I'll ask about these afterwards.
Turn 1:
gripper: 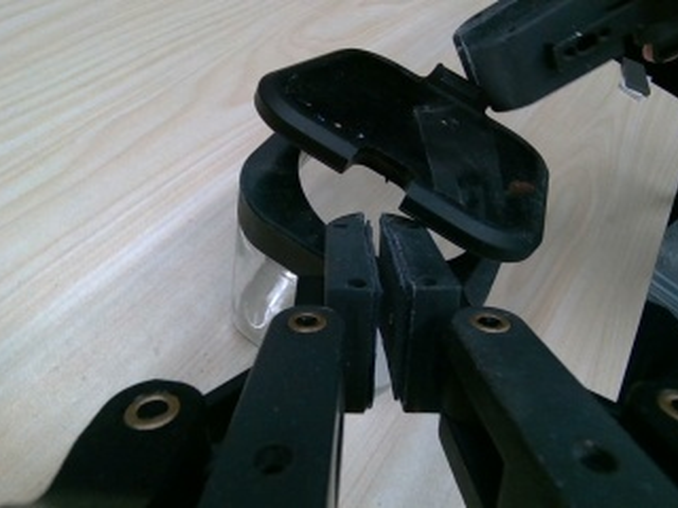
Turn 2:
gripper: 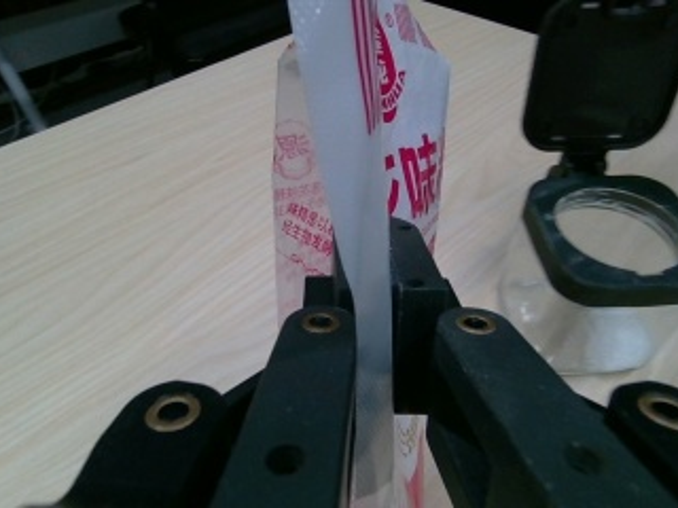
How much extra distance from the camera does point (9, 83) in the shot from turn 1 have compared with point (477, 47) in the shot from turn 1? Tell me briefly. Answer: 3.3 in.
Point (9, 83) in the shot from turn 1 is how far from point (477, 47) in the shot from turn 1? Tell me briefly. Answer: I'd say 8.6 in.
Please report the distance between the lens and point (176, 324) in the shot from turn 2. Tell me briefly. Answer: Maybe 11.0 in.
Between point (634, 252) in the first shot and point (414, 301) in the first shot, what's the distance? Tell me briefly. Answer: Approximately 9.6 in.
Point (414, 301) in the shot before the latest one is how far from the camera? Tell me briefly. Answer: That's 3.1 in.
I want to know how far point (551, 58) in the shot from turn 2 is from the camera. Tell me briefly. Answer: Maybe 8.4 in.
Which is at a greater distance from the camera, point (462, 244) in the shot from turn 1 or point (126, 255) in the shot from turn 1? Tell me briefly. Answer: Point (126, 255) in the shot from turn 1 is farther.
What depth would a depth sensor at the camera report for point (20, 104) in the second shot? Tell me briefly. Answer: The depth is 54.4 in.
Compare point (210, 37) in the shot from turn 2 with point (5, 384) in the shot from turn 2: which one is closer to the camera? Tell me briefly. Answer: That's point (5, 384) in the shot from turn 2.
